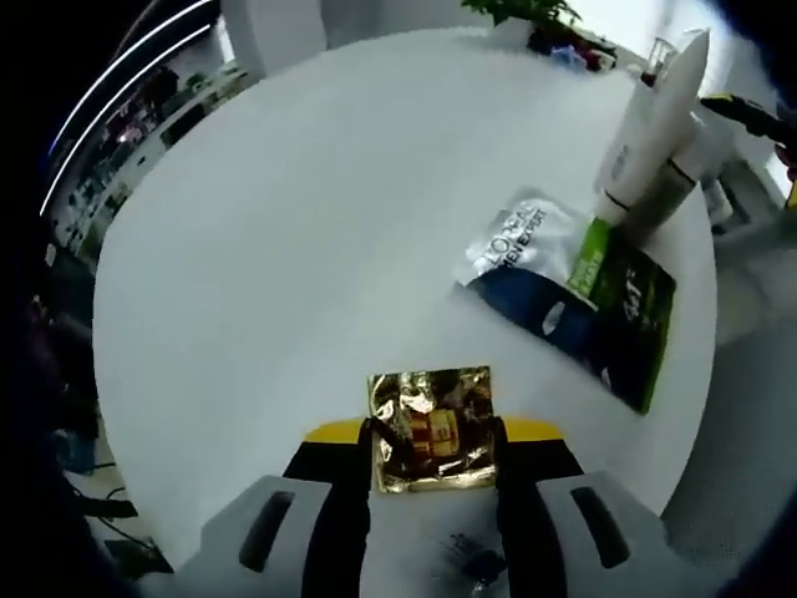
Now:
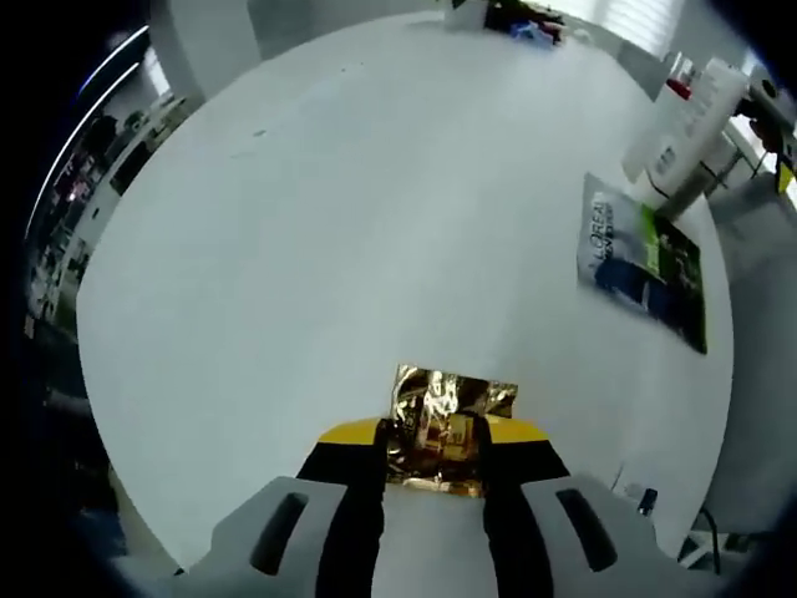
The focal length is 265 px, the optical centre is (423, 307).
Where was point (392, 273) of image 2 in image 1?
[290, 251]
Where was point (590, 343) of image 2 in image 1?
[439, 348]
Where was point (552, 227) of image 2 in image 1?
[448, 227]
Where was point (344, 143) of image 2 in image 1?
[313, 145]
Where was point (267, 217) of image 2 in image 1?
[239, 198]
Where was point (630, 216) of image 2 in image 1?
[571, 228]
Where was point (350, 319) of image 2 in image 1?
[252, 280]
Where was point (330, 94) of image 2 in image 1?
[332, 98]
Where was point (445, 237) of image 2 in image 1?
[339, 227]
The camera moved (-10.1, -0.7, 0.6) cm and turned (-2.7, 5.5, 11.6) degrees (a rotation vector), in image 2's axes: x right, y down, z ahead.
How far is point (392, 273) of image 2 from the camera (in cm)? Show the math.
In image 1: (290, 251)
Lens distortion: too large to triangulate
Estimated depth ≈ 15.2 cm
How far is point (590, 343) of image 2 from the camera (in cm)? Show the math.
In image 1: (439, 348)
Lens distortion: too large to triangulate
Estimated depth ≈ 13.4 cm
